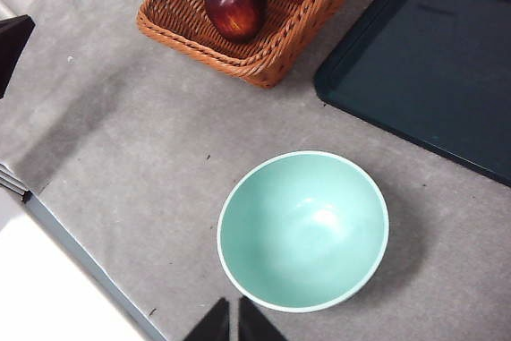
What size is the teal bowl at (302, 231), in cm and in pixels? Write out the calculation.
Real size ≈ 12.1 cm
Edge pixels: (217, 232), (388, 232)
Apparent size = 388 - 217 = 171 px
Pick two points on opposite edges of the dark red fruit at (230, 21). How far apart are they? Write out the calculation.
Real size ≈ 5.4 cm
Edge pixels: (211, 21), (264, 21)
Apparent size = 264 - 211 = 53 px
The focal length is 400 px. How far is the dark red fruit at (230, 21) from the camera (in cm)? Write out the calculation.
Depth = focal length * real size / apparent size = 400 * 5.4 / 53 = 40.8 cm
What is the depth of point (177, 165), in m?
0.41
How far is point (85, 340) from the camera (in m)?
0.37
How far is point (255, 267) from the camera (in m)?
0.32
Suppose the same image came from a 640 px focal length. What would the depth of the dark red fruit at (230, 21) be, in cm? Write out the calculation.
Depth = focal length * real size / apparent size = 640 * 5.4 / 53 = 65.2 cm
